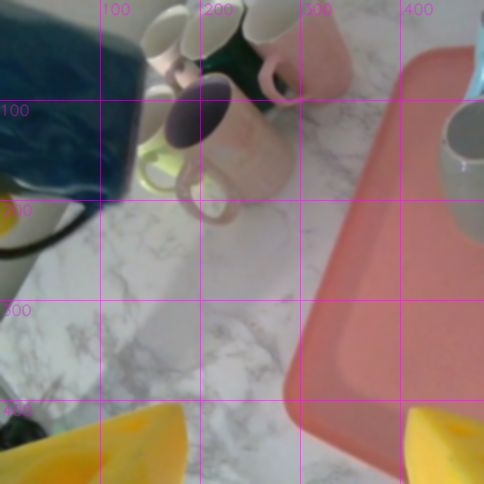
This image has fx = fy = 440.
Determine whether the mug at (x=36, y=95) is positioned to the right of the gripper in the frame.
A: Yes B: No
B
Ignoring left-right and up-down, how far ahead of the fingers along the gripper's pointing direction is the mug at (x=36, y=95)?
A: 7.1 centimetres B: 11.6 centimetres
B
